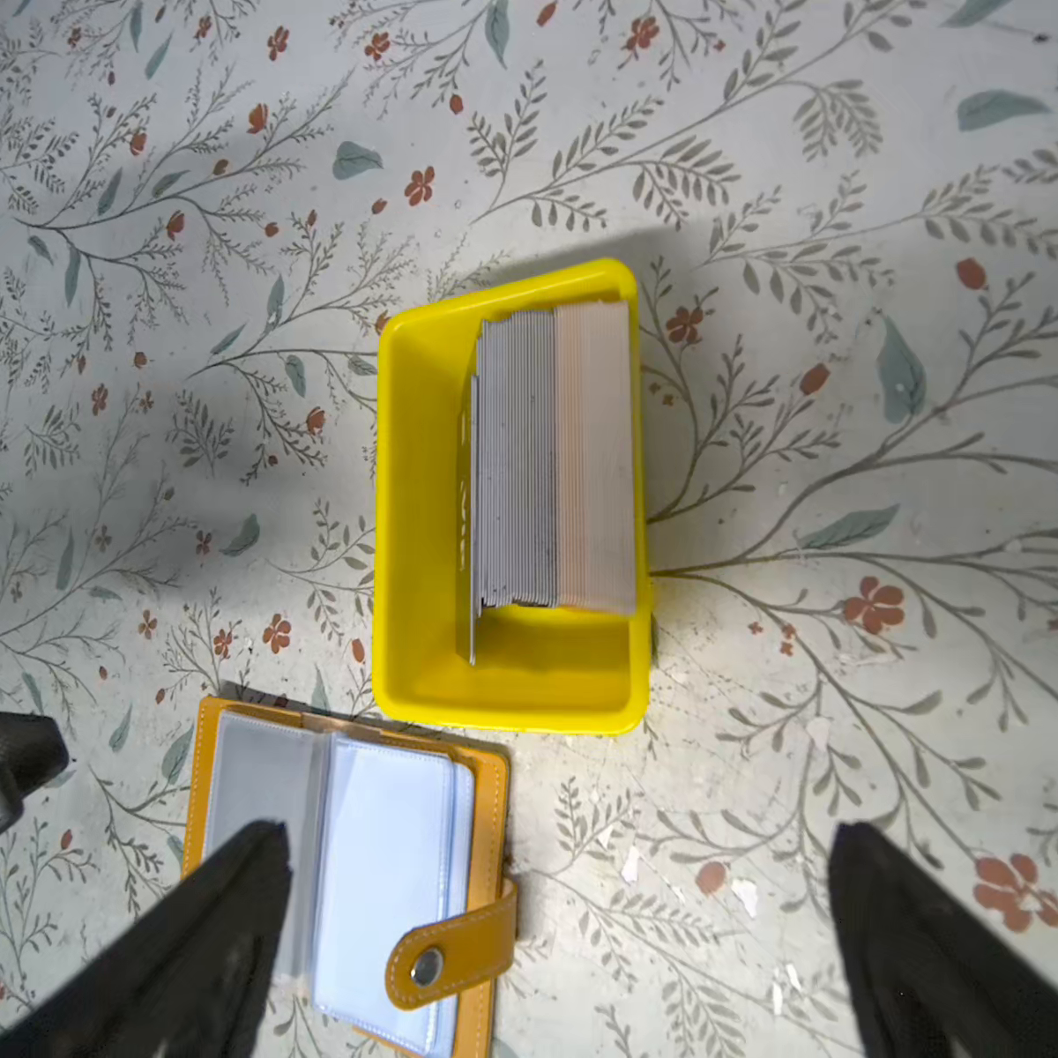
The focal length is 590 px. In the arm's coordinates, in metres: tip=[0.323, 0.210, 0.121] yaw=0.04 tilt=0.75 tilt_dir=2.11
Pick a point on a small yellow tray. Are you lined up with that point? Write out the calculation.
Small yellow tray: at (558, 677)
Spot straight below the gripper: (694, 740)
Error right in the picture ≈ -0.044 m
Error up in the picture ≈ 0.018 m
Picture right, in the arm's axes = (cos(yaw), sin(yaw)) = (cos(0.04), sin(0.04)) = (0.999, 0.040)
Picture up, in the arm's axes = (-sin(yaw), cos(yaw)) = (-0.040, 0.999)
Move = error right × picture right + error up × picture up = -0.044 × (0.999, 0.040) + 0.018 × (-0.040, 0.999) = (-0.045, 0.016) m
Goal = tip + move = (0.323, 0.210) + (-0.045, 0.016) = (0.278, 0.226) m
Distance to move = √((-0.045)² + 0.016²) = 0.048 m
Lined up (within 0.02 m)? 0.048 ≥ 0.02, so no
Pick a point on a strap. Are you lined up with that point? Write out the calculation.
Strap: at (470, 938)
Spot straight below the gripper: (694, 740)
Error right in the picture ≈ -0.068 m
Error up in the picture ≈ -0.057 m
Picture right, in the arm's axes = (cos(yaw), sin(yaw)) = (cos(0.04), sin(0.04)) = (0.999, 0.040)
Picture up, in the arm's axes = (-sin(yaw), cos(yaw)) = (-0.040, 0.999)
Move = error right × picture right + error up × picture up = -0.068 × (0.999, 0.040) + (-0.057) × (-0.040, 0.999) = (-0.066, -0.060) m
Goal = tip + move = (0.323, 0.210) + (-0.066, -0.060) = (0.257, 0.150) m
Distance to move = √((-0.066)² + (-0.060)²) = 0.089 m
Lined up (within 0.02 m)? 0.089 ≥ 0.02, so no
